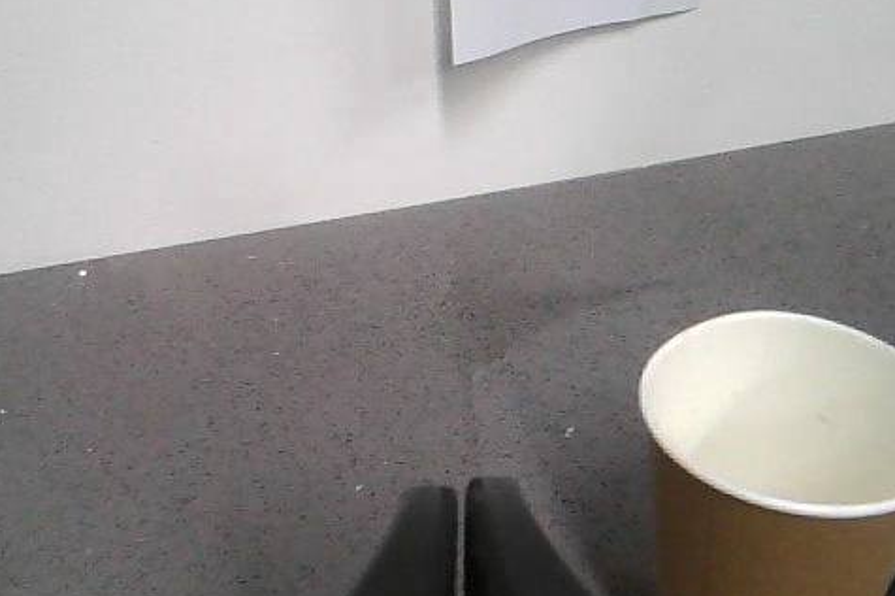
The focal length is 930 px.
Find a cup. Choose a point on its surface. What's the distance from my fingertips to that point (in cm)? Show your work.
Where the fingertips would meet: at (461, 541), depth: about 12.0 cm
Cup: at (803, 438), depth: about 31.5 cm
Ahead = object depth - fingertip depth = 31.5 - 12.0 = 19.5 cm
Right of the fingertips: about 11.5 cm
Down from the fingertips: about 1.3 cm
Distance = sqrt(ahead^2 + right^2 + down^2) = sqrt(19.5^2 + 11.5^2 + 1.3^2) = 22.7 cm
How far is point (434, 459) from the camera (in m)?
0.442
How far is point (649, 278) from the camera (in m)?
0.569
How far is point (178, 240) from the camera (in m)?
0.639
